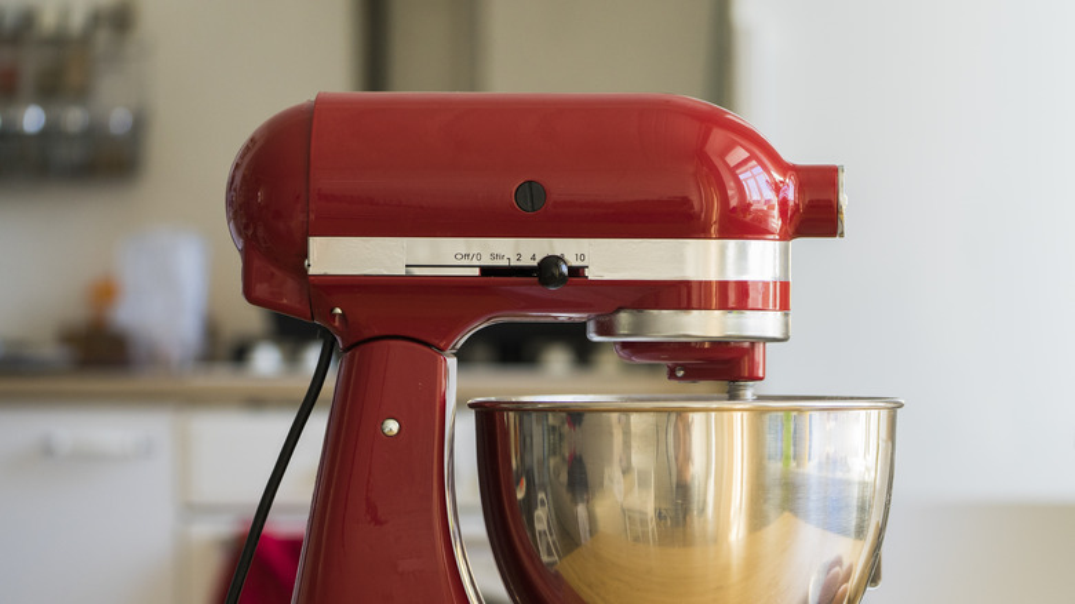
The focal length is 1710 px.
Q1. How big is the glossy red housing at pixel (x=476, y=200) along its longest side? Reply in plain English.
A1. Judging from the image, the glossy red housing at pixel (x=476, y=200) is about 33.0 centimeters long.

